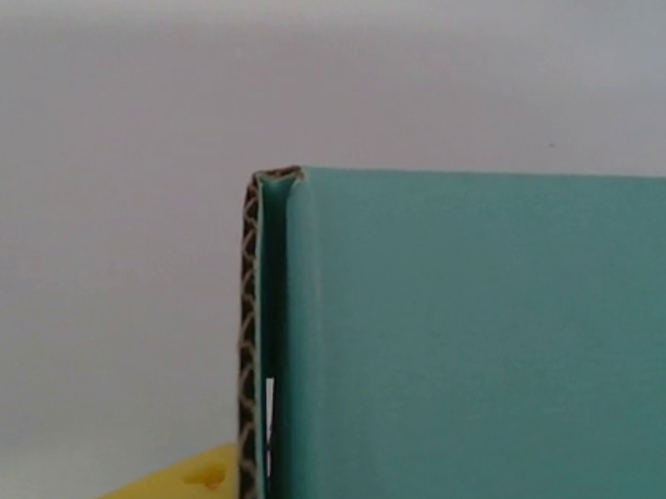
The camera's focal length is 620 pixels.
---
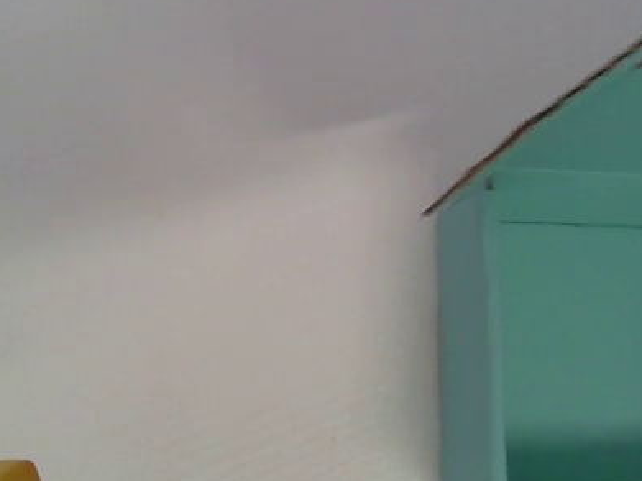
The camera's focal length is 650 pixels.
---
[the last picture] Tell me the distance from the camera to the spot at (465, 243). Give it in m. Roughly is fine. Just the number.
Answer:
0.21
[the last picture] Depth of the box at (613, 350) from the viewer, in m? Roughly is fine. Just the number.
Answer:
0.24
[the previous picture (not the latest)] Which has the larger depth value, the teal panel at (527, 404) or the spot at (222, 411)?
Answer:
spot at (222, 411)
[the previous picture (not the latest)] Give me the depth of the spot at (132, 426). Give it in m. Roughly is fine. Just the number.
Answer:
0.18
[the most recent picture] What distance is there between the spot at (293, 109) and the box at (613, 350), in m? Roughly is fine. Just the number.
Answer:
0.15
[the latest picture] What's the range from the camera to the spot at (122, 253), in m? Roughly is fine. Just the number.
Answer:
0.21
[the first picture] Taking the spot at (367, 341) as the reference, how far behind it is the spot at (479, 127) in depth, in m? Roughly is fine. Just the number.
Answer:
0.28
